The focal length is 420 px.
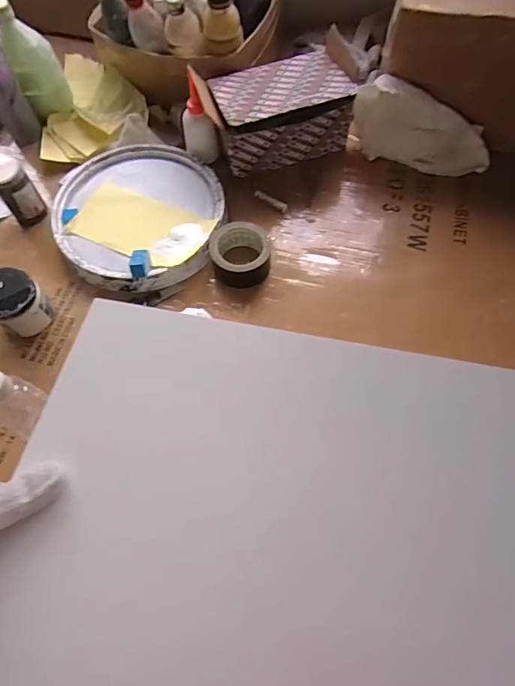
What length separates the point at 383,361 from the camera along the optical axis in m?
0.345

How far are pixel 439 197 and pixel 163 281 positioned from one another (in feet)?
1.694

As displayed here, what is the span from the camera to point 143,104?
34.15 inches

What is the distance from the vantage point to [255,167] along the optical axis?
80.2 centimetres

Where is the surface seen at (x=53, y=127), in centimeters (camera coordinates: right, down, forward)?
(-41.0, -43.3, 84.6)

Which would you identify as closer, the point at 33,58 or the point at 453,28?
the point at 453,28

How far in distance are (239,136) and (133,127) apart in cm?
23.4

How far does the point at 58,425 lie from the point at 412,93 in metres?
0.797

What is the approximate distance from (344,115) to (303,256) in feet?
0.901

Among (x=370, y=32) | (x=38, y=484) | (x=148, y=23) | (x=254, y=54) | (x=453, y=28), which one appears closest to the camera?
(x=38, y=484)

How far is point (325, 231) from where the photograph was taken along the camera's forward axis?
30.02 inches

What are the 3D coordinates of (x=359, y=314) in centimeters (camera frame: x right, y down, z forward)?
(16.9, -4.8, 69.8)

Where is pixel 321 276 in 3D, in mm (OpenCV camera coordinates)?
(111, -115, 729)

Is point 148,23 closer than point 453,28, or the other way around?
point 453,28

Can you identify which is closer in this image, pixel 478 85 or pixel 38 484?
pixel 38 484

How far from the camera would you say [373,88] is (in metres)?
0.739

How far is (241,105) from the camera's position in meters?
0.711

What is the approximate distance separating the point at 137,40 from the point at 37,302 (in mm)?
516

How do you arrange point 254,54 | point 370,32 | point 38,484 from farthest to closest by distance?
point 370,32
point 254,54
point 38,484

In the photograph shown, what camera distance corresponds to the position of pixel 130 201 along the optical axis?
2.522ft

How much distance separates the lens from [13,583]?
0.272 meters

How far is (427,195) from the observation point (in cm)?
79.6

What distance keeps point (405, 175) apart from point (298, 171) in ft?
0.691
